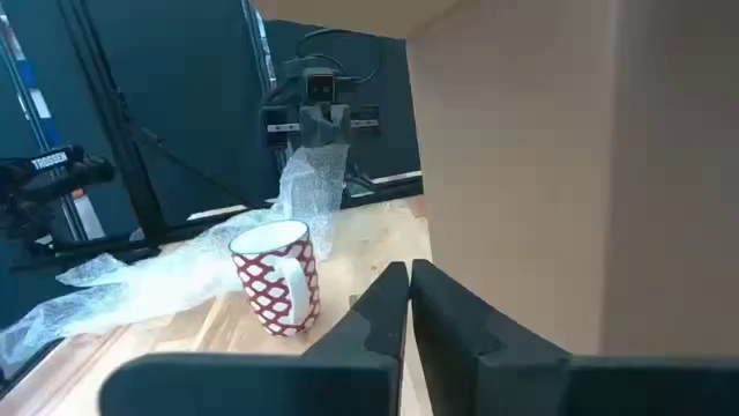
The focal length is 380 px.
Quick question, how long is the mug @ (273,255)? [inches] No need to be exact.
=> ~5 in
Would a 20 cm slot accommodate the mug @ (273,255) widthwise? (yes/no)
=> yes
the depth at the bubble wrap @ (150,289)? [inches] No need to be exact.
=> ~22 in
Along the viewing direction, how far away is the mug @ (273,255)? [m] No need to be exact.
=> ~0.36 m
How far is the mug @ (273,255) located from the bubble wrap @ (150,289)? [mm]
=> ~325 mm
